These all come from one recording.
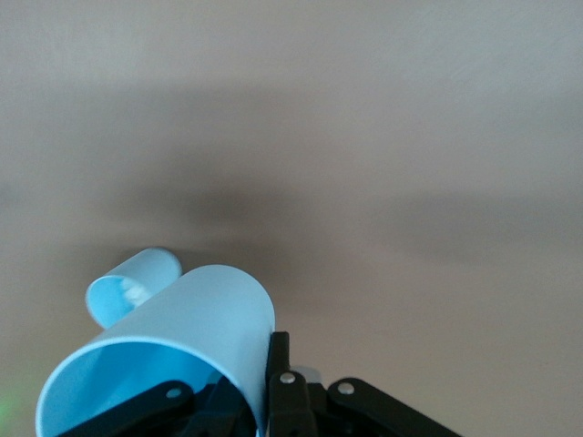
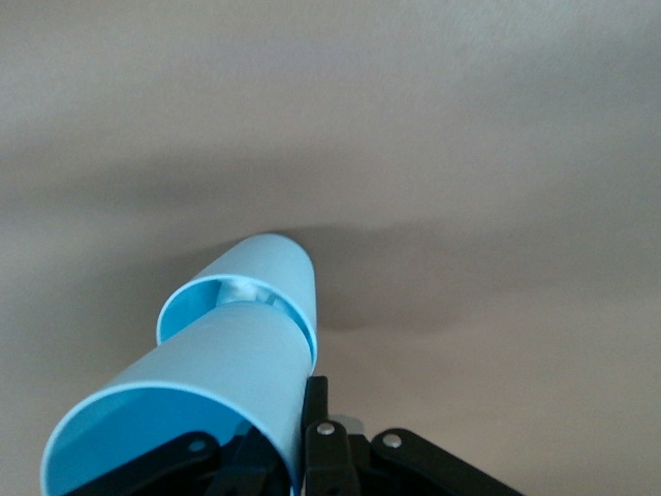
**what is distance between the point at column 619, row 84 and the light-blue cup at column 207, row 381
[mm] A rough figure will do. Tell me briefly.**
Best guess: 240 mm.

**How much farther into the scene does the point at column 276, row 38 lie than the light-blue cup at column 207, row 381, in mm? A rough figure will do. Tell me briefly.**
Just about 96 mm.

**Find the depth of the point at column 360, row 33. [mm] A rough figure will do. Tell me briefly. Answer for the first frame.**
Roughly 313 mm.

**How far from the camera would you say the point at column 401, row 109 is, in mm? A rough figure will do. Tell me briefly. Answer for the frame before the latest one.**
333 mm from the camera.

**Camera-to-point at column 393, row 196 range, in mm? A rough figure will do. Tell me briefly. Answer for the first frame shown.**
Estimated at 366 mm.

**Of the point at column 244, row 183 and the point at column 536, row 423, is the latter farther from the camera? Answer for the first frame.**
yes

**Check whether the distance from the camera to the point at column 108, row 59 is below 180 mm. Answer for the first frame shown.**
no

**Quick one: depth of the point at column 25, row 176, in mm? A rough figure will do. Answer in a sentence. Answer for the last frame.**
It's roughly 246 mm from the lens.

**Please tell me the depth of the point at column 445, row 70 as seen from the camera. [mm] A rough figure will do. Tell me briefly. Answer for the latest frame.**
209 mm.

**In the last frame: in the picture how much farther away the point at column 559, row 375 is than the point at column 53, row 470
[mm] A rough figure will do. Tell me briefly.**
Something like 149 mm.

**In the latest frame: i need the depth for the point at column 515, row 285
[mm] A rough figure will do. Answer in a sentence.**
I'd say 251 mm.

